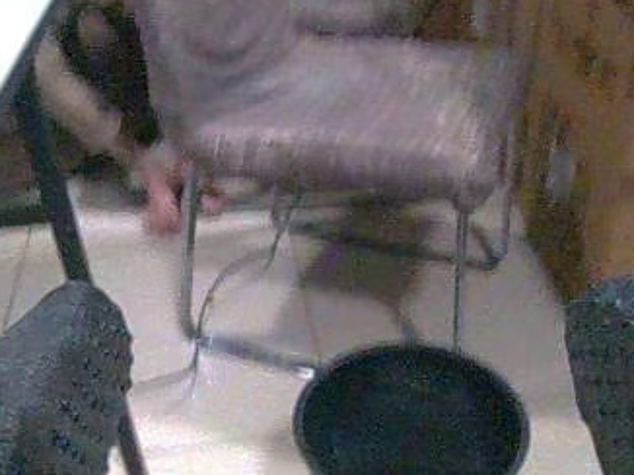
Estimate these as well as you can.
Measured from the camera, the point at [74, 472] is 80 mm away.
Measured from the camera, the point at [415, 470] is 1015 mm away.
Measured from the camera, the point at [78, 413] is 82 mm away.
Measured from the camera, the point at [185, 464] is 1097 mm away.
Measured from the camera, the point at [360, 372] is 938 mm away.
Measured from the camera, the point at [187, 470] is 1087 mm away.
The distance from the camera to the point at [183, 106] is 1047 mm.
